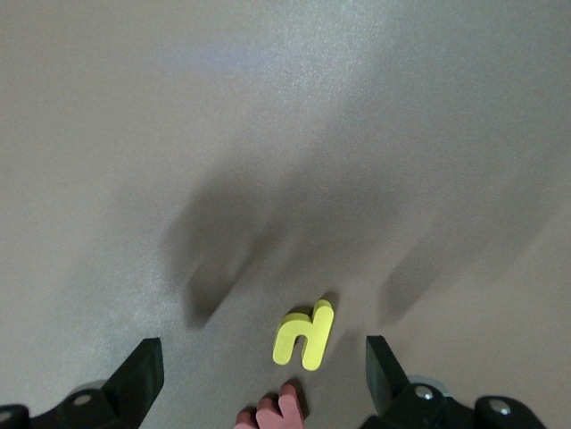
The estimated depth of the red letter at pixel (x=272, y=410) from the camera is 16.9 centimetres.
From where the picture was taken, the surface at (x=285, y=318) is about 16.4 centimetres away.
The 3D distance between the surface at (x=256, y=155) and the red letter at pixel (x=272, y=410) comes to 12.4 centimetres.
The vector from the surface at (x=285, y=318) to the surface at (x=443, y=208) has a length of 8.9 centimetres.
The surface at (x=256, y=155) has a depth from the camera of 15.1 centimetres.
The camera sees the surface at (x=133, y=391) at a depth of 12.1 centimetres.
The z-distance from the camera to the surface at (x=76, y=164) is 15.2 centimetres.
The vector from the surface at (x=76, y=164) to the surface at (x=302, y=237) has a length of 10.6 centimetres.
